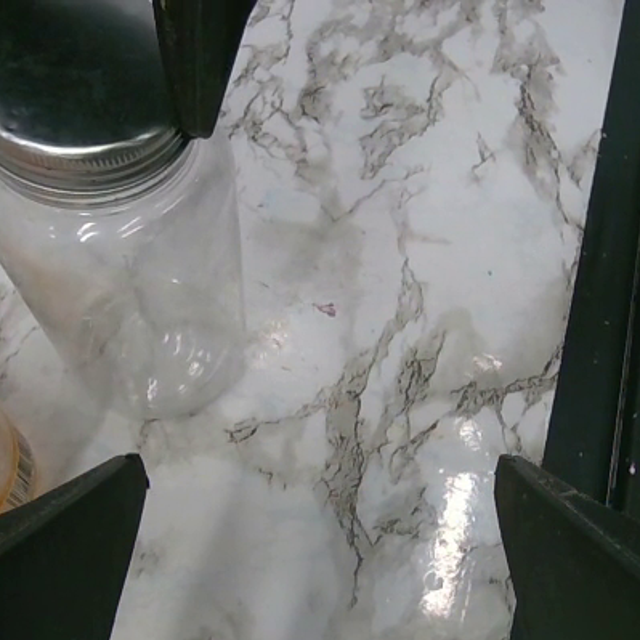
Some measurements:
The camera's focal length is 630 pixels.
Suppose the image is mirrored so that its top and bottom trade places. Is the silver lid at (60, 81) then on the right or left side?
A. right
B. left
B.
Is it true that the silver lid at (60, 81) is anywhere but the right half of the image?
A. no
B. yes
B.
